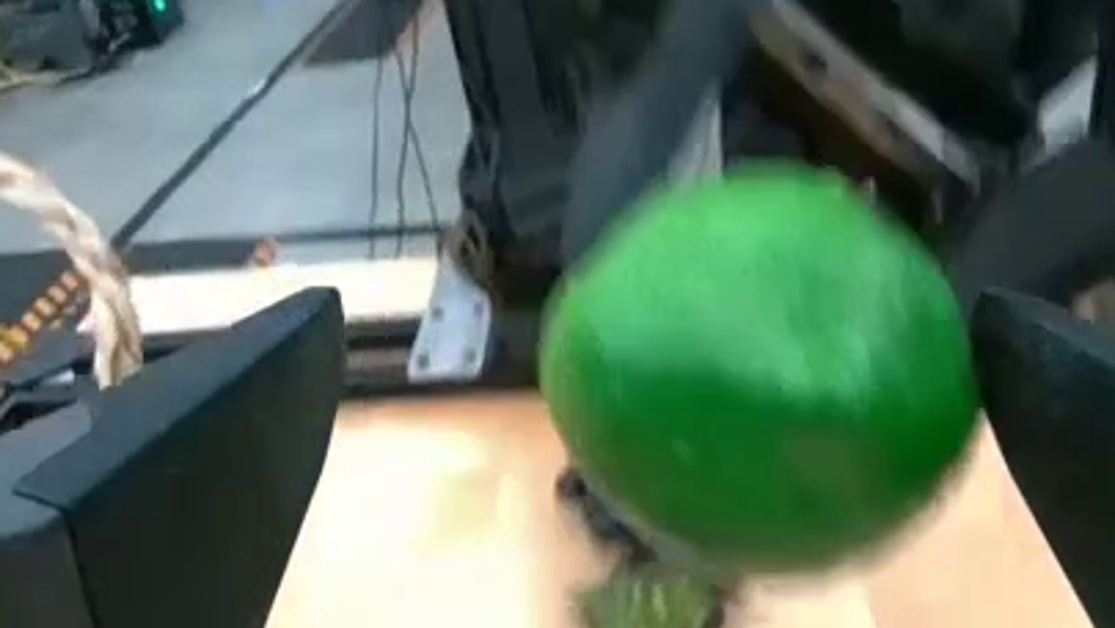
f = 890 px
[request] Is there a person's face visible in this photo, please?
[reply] No, there is no person's face visible in this photo.
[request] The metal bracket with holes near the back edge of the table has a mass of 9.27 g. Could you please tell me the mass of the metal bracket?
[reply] 9.27 g
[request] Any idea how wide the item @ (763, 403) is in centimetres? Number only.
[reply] 4.6
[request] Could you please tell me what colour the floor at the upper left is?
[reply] The floor at the upper left is grey.
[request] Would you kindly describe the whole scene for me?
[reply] A rounded green object is close to the camera, between two dark gripper fingers, above a pale wood-toned surface. Behind it are dark equipment, a light metal bracket with holes and some hanging cables. A grey floor and a twisted pale cord can be seen on the left.
